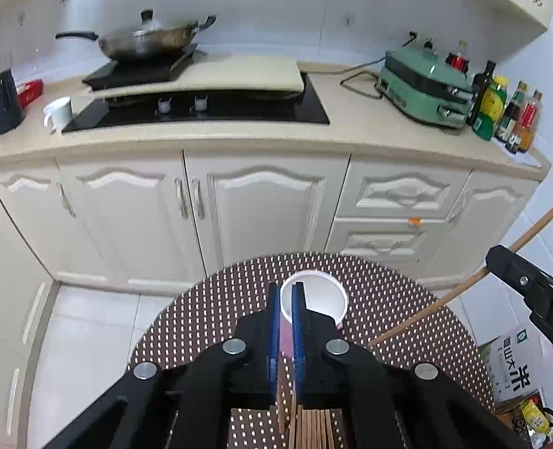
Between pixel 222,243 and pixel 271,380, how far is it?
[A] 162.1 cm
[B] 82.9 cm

B

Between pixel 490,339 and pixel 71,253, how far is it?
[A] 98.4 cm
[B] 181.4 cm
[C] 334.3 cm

B

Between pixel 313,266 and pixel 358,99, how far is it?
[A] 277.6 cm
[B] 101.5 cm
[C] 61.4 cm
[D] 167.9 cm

C

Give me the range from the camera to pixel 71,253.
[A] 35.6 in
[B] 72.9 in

A

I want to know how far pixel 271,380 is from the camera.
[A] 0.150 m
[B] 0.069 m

B

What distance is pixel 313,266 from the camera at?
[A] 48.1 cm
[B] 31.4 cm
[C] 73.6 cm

A

